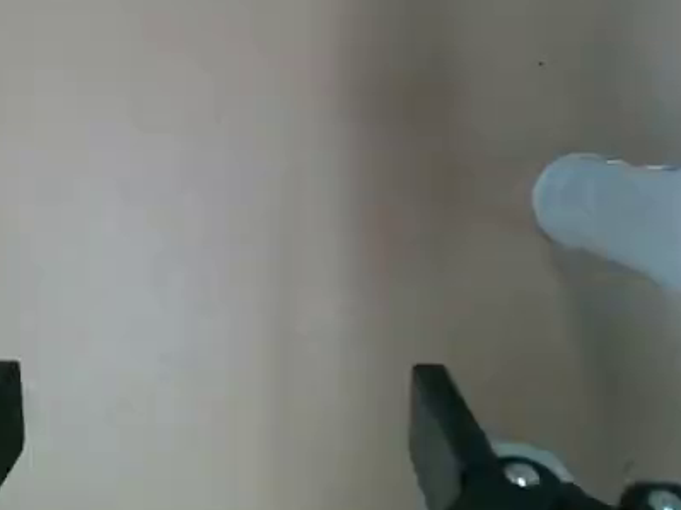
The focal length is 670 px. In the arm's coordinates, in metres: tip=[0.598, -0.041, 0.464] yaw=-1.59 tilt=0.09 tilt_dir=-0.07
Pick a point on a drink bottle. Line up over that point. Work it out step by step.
Drink bottle: at (663, 226)
Spot straight below the gripper: (253, 194)
Offset right in the image ≈ 0.272 m
Offset up in the image ≈ -0.006 m
Image right, in the arm's axes = (cos(yaw), sin(yaw)) = (cos(-1.59), sin(-1.59)) = (-0.019, -1.000)
Image up, in the arm's axes = (-sin(yaw), cos(yaw)) = (1.000, -0.019)
Move = offset right · image right + offset up · image up = 0.272 · (-0.019, -1.000) + (-0.006) · (1.000, -0.019) = (-0.011, -0.272) m
New position = tip + move = (0.598, -0.041) + (-0.011, -0.272) = (0.587, -0.313) m
Distance to move = √((-0.011)² + (-0.272)²) = 0.272 m
Lined up already (within 0.02 m)? 0.272 ≥ 0.02, so no
